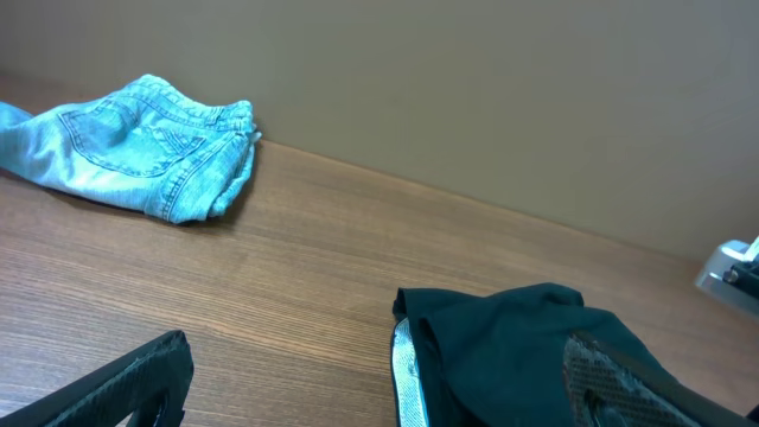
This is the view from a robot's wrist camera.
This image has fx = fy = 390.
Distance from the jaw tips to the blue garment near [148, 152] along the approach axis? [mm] Approx. 335 millimetres.
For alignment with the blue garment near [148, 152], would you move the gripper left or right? I'd say left.
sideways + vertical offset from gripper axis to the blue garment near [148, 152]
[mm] Shift 255 millimetres left and 51 millimetres down.
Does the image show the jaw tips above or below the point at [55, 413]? The jaw tips appear above the point at [55, 413] in the image.
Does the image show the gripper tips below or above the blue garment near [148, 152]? In the image, the gripper tips are below the blue garment near [148, 152].
